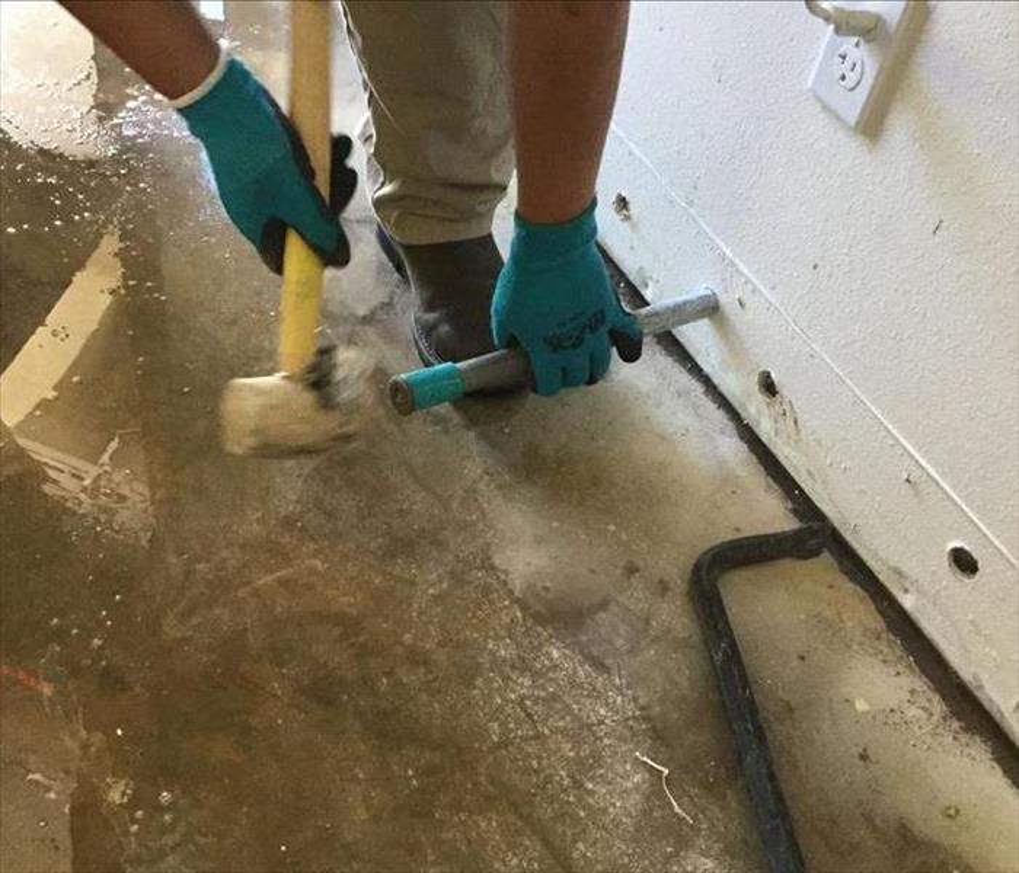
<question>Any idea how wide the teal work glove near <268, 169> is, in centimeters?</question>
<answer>Probably around 12.2cm.</answer>
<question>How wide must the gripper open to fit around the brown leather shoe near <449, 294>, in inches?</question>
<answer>Just about 3.6in.</answer>
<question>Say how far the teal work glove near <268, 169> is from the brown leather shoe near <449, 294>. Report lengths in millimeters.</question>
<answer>roughly 421mm</answer>
